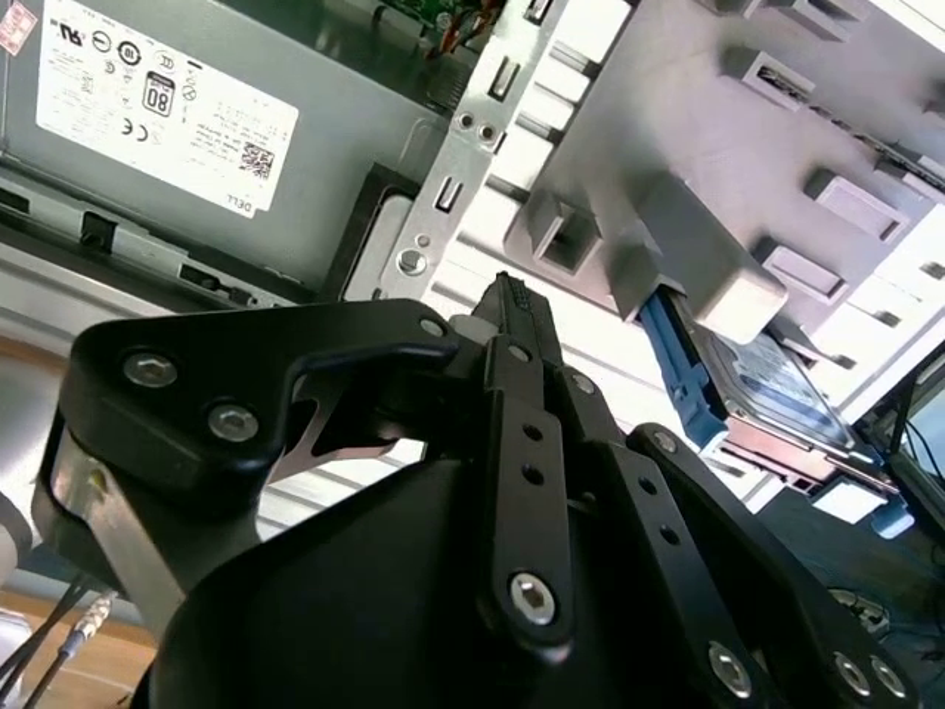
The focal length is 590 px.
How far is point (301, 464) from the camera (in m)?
0.102
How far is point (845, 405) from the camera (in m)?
0.431
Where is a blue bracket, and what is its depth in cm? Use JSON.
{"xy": [684, 377], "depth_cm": 27.7}
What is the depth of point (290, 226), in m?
0.204
